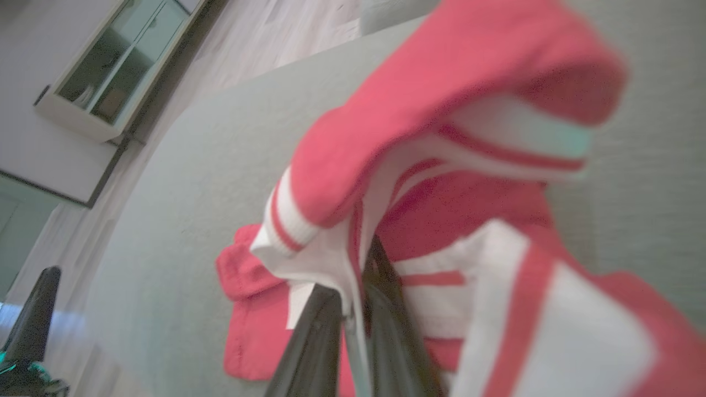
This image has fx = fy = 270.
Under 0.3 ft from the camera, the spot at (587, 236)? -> Nope.
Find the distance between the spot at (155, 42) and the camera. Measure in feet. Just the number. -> 5.6
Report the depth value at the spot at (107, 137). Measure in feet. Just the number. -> 5.5
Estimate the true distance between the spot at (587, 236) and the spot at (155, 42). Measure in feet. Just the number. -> 7.9
